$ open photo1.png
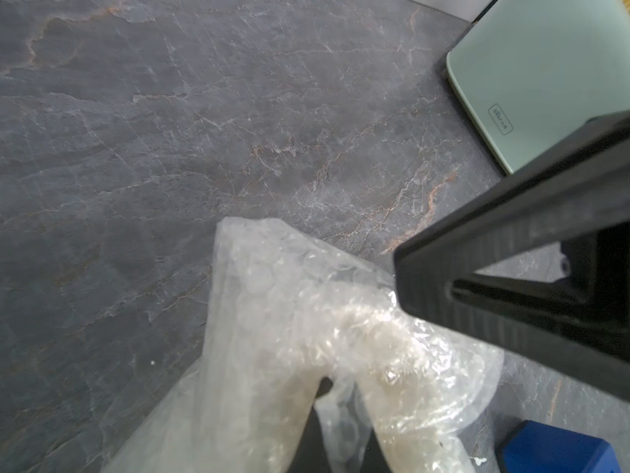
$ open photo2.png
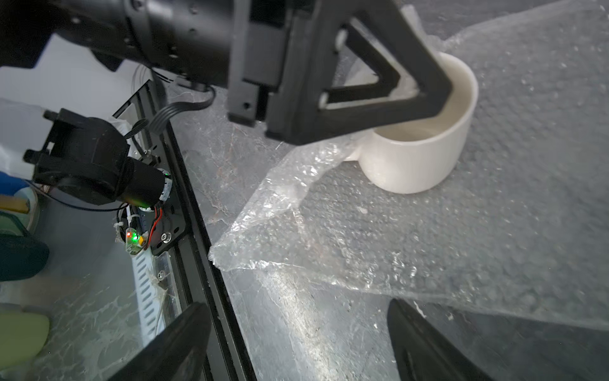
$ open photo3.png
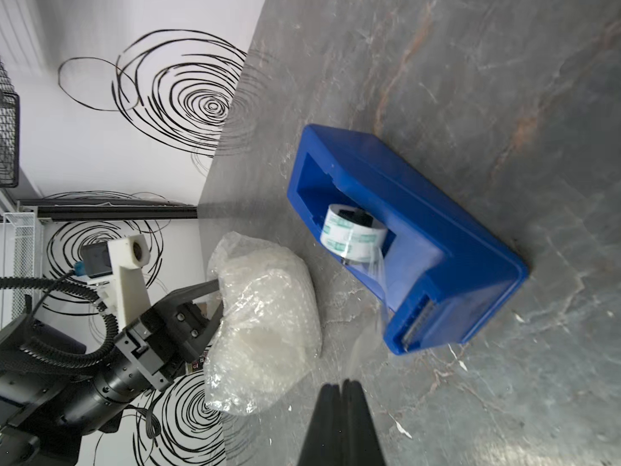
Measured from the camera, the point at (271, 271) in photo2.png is 252mm away.
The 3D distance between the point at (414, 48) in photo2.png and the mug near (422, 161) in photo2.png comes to 97mm.
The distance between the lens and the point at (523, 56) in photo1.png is 273mm.
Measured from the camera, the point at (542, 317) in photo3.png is 132mm away.
